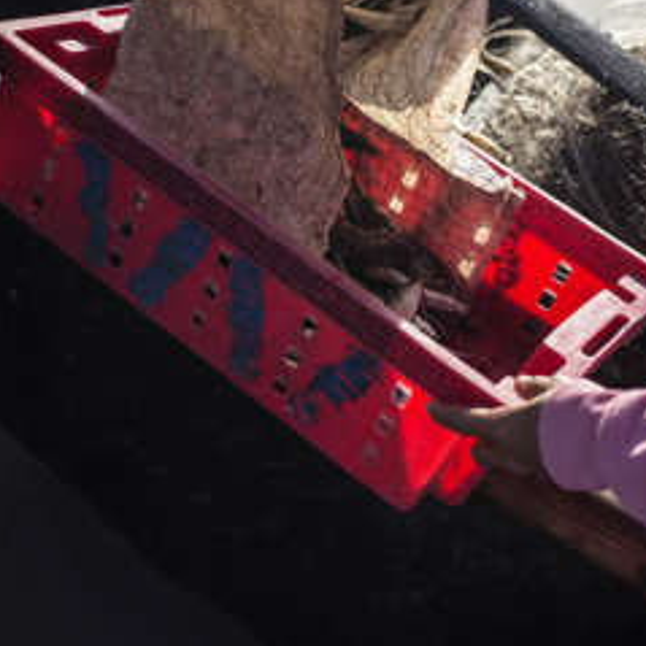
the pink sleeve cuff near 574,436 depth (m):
1.42
